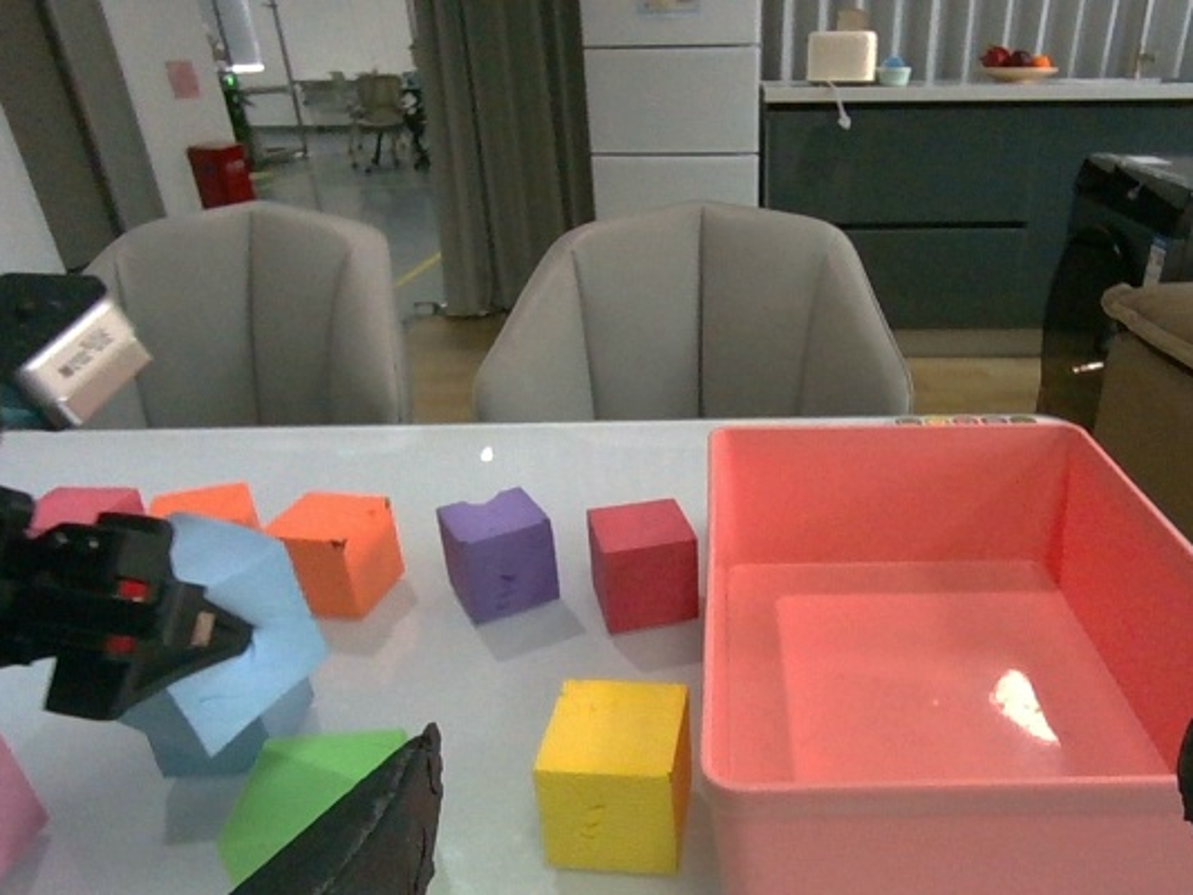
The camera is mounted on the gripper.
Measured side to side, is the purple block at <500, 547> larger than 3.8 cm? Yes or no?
Yes
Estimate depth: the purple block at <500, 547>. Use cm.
Roughly 56.2 cm
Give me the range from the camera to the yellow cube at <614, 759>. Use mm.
Roughly 381 mm
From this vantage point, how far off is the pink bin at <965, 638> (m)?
Roughly 0.556 m
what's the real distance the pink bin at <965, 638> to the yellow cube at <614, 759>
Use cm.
Roughly 27.0 cm
